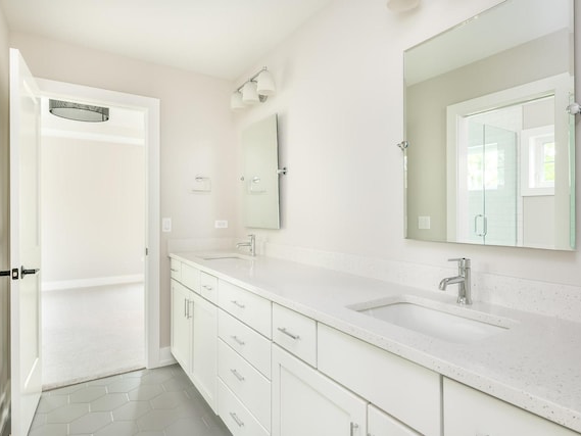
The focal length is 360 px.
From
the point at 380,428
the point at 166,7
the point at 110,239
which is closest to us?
the point at 380,428

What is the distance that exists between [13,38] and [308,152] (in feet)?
7.10

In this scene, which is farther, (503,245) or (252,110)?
(252,110)

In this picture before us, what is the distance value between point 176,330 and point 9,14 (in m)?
2.39

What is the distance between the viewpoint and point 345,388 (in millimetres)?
1106

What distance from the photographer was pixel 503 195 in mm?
1276

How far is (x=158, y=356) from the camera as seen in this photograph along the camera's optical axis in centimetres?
293

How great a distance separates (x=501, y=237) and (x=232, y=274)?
4.22 ft

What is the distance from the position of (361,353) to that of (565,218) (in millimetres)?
760

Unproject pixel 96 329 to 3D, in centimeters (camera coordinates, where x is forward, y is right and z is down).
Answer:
(383, -203, 117)

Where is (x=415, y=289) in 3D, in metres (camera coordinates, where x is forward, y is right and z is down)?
(1.54, 0.54, 0.31)

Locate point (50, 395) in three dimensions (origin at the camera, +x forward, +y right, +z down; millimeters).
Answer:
(2457, -1607, 1192)

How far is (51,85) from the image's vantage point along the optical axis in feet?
8.44

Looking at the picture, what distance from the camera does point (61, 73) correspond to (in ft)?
8.65

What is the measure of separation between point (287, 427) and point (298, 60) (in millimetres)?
2147

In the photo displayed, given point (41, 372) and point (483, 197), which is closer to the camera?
point (483, 197)

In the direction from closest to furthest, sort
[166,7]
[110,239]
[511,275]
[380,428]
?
[380,428] → [511,275] → [166,7] → [110,239]

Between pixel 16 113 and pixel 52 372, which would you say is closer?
pixel 16 113

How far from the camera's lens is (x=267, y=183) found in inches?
109

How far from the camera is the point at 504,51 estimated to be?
1259 mm

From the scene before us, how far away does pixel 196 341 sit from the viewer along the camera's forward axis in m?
2.40

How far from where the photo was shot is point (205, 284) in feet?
7.33

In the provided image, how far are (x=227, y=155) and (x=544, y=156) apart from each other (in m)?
2.62
